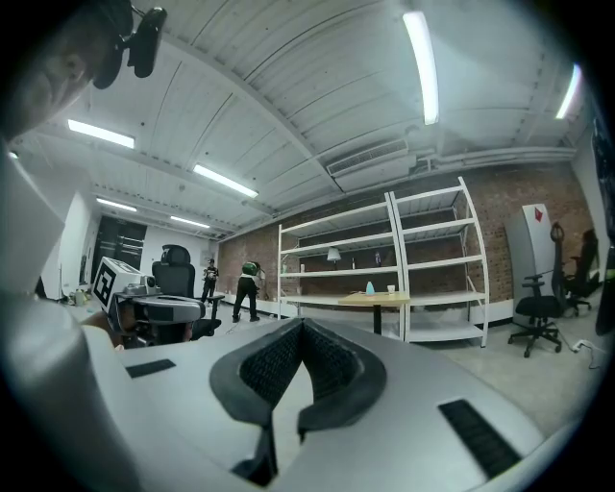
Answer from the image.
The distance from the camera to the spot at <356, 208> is 8.7 ft.
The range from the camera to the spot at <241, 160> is 7.0 ft.
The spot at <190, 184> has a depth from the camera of 8.2 ft.
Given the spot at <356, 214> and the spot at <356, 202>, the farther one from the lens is the spot at <356, 202>.
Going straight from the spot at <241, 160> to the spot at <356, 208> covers 7.3 ft.
